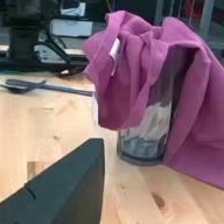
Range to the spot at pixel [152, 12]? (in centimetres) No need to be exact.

418 centimetres.

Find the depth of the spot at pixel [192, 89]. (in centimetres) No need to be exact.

42 centimetres.

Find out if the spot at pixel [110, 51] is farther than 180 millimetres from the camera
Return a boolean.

True

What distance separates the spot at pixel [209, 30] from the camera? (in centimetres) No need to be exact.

357 centimetres.

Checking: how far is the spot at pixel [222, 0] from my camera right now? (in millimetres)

3737 millimetres.

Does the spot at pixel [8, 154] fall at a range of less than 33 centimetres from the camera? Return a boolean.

False

